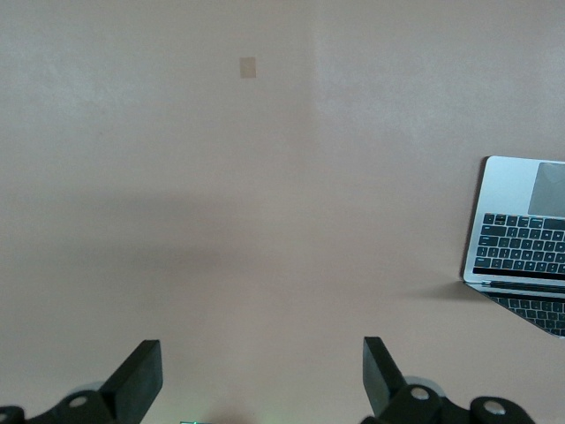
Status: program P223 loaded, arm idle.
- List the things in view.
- A partly visible laptop, a small tan square and two black gripper fingers are in view on or above a pale surface.
- Distance, the laptop at (x=521, y=230) to the point at (x=256, y=241)? Round it.
- approx. 43 centimetres
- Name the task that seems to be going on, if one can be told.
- No clear task; the gripper looks empty
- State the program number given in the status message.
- The program number is P223.
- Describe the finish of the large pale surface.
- Mostly plain, with soft shadows and reflections
